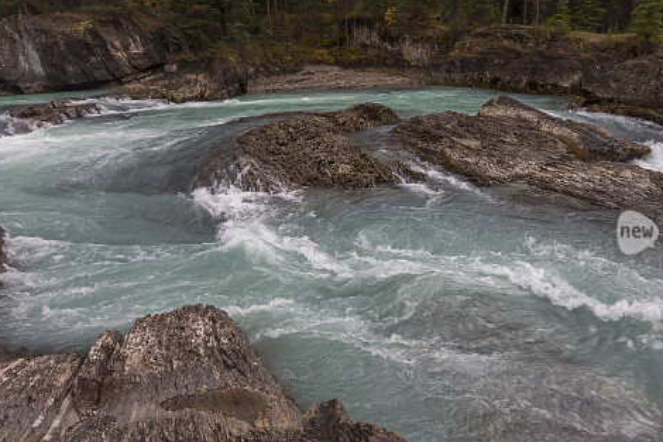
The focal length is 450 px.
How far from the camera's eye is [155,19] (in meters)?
41.3

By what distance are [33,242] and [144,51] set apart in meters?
31.9

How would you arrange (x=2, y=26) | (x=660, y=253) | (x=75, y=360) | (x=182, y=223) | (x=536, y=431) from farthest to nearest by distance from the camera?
(x=2, y=26), (x=182, y=223), (x=660, y=253), (x=75, y=360), (x=536, y=431)

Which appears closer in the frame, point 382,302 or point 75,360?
point 75,360

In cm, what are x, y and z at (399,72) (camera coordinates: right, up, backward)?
(639, 1327, -4084)

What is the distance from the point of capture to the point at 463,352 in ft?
22.0

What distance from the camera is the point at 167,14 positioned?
39.7 metres

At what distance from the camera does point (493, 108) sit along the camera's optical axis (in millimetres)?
18077

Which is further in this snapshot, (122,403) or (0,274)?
(0,274)

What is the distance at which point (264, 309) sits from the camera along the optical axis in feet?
26.7

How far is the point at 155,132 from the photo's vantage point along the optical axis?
21682 mm

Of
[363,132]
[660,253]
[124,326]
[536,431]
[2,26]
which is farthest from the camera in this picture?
[2,26]

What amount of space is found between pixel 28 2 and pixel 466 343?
51.7m

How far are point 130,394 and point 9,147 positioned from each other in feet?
61.3

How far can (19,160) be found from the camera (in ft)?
58.9

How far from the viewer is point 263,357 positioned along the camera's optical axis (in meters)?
6.93

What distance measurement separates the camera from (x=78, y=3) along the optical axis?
48001 millimetres

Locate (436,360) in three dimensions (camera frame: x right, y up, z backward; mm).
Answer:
(1598, -2097, -6597)

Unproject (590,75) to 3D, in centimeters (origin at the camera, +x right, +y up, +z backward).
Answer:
(1489, 826, -2500)

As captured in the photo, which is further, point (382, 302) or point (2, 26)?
point (2, 26)

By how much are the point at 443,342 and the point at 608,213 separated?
688 cm

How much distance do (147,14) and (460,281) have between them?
42519 mm

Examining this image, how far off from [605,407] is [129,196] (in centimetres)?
1321
